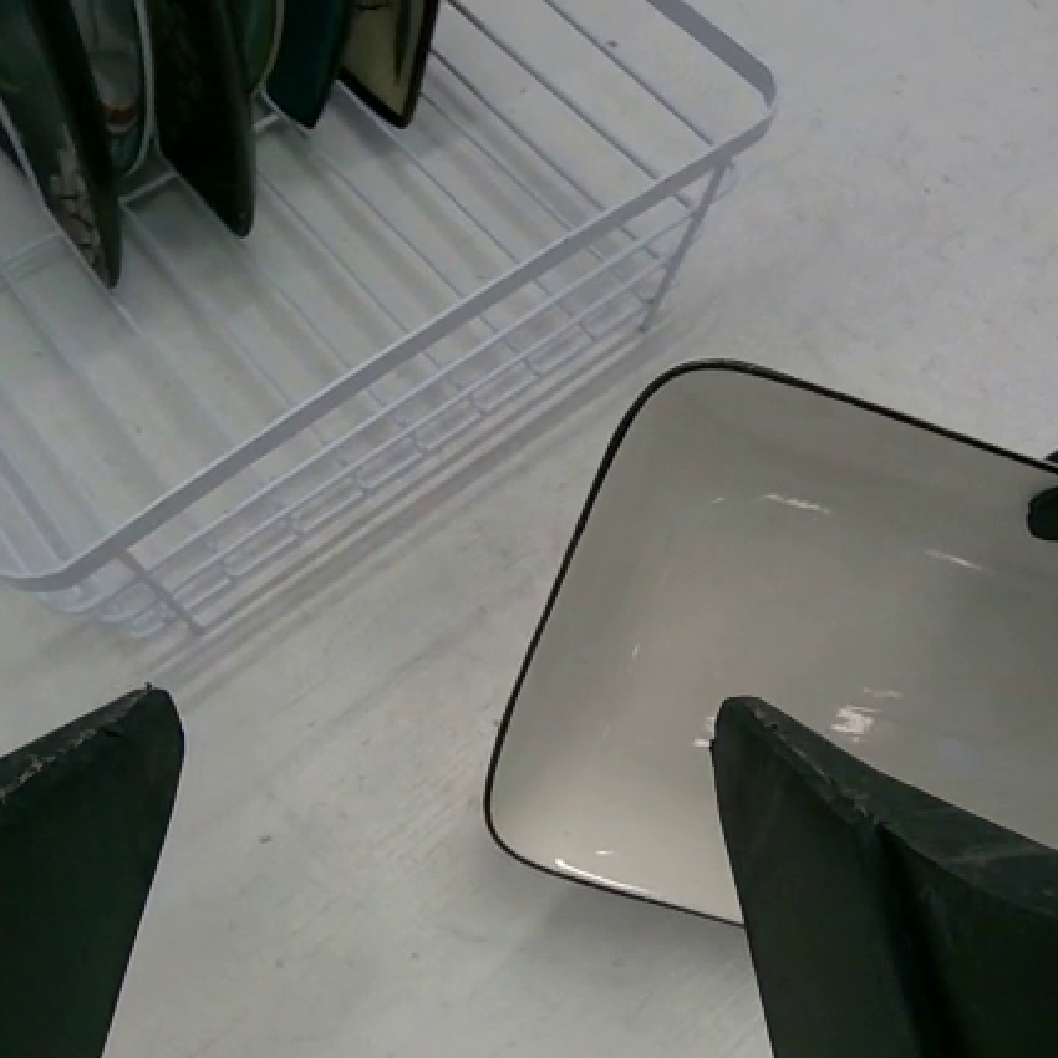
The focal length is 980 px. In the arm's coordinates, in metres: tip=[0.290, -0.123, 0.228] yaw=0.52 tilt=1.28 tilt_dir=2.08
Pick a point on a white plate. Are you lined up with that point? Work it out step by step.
White plate: pixel (820, 553)
Where the gripper would land if lowered vertically: (442, 886)
Error right in the image ≈ 0.101 m
Error up in the image ≈ 0.074 m
Image right, in the arm's axes = (cos(yaw), sin(yaw)) = (cos(0.52), sin(0.52)) = (0.868, 0.497)
Image up, in the arm's axes = (-sin(yaw), cos(yaw)) = (-0.497, 0.868)
Move = error right × image right + error up × image up = 0.101 × (0.868, 0.497) + 0.074 × (-0.497, 0.868) = (0.051, 0.114) m
Target = tip + move = (0.290, -0.123) + (0.051, 0.114) = (0.341, -0.009) m
Distance to move = √(0.051² + 0.114²) = 0.125 m
Lined up (within 0.02 m)? 0.125 ≥ 0.02, so no
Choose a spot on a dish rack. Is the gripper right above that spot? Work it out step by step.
Dish rack: pixel (155, 446)
Where the gripper would land if lowered vertically: (442, 886)
Error right in the image ≈ -0.124 m
Error up in the image ≈ 0.177 m
Image right, in the arm's axes = (cos(yaw), sin(yaw)) = (cos(0.52), sin(0.52)) = (0.868, 0.497)
Image up, in the arm's axes = (-sin(yaw), cos(yaw)) = (-0.497, 0.868)
Move = error right × image right + error up × image up = -0.124 × (0.868, 0.497) + 0.177 × (-0.497, 0.868) = (-0.196, 0.092) m
Target = tip + move = (0.290, -0.123) + (-0.196, 0.092) = (0.094, -0.031) m
Distance to move = √((-0.196)² + 0.092²) = 0.217 m
Lined up (within 0.02 m)? 0.217 ≥ 0.02, so no
